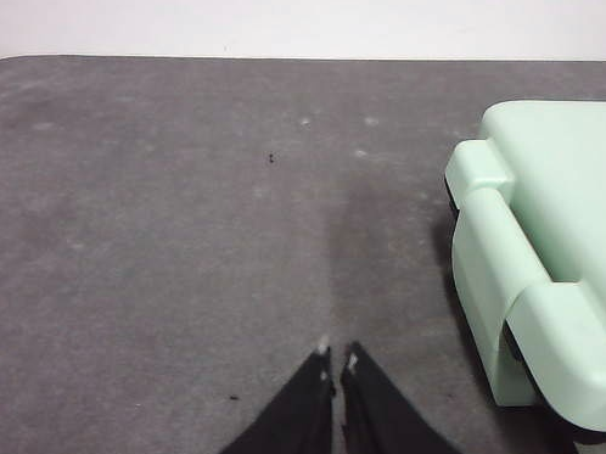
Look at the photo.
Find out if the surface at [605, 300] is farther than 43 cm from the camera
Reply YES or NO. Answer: NO
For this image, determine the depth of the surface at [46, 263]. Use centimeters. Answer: ~34.4 cm
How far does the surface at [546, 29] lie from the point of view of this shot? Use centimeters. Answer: ~66.7 cm
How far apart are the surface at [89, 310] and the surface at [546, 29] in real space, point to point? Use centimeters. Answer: ~62.0 cm
